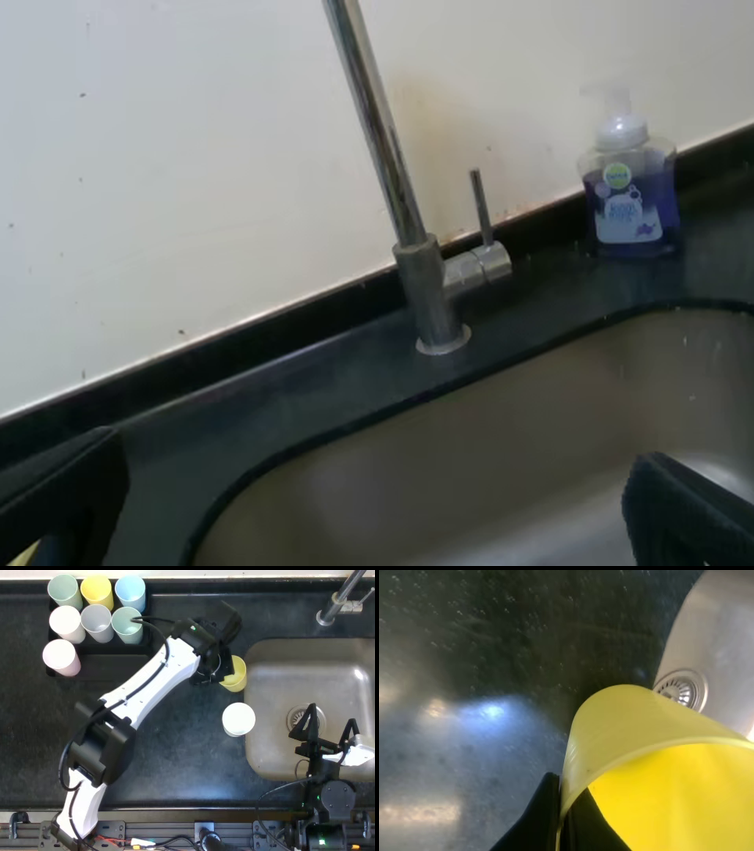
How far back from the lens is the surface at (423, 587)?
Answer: 10.4 cm
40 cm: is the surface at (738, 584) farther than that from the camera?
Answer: no
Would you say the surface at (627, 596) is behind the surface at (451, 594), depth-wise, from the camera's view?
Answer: yes
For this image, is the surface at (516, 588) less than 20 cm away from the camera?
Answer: yes
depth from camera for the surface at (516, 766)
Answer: 15.3 cm
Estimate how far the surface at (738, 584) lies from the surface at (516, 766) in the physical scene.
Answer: 17.1 cm
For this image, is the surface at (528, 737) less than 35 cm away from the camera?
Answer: yes
